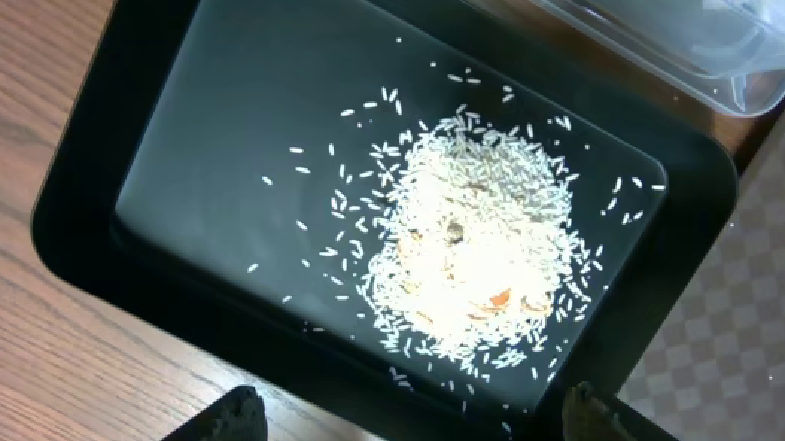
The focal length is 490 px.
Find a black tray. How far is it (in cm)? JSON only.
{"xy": [222, 84], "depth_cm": 23.9}
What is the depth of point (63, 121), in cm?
24.7
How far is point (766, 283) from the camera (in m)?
0.250
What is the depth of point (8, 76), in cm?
24.4
